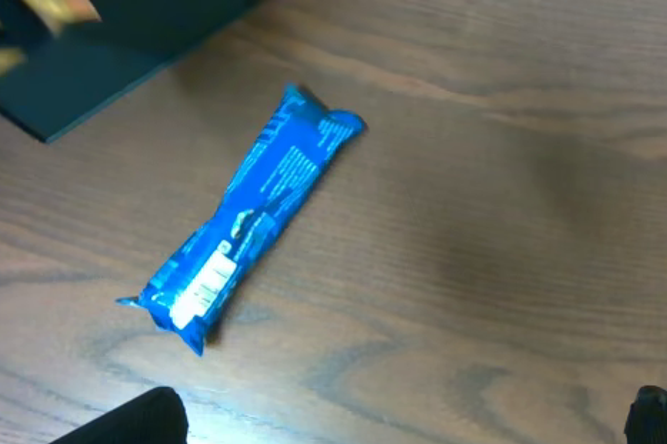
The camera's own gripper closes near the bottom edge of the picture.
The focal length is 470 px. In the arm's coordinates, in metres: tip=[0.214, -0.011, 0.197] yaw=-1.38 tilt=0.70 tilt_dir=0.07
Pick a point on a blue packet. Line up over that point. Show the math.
Blue packet: pixel (183, 297)
Spot straight below the gripper: (367, 393)
Gap right in the picture ≈ -0.110 m
Gap up in the picture ≈ 0.054 m
Picture right, in the arm's axes = (cos(yaw), sin(yaw)) = (cos(-1.38), sin(-1.38)) = (0.190, -0.982)
Picture up, in the arm's axes = (-sin(yaw), cos(yaw)) = (0.982, 0.190)
Move = gap right × picture right + gap up × picture up = -0.110 × (0.190, -0.982) + 0.054 × (0.982, 0.190) = (0.032, 0.118) m
Goal = tip + move = (0.214, -0.011) + (0.032, 0.118) = (0.246, 0.107) m
Distance to move = √(0.032² + 0.118²) = 0.122 m
Already lined up (within 0.02 m)? 0.122 ≥ 0.02, so no
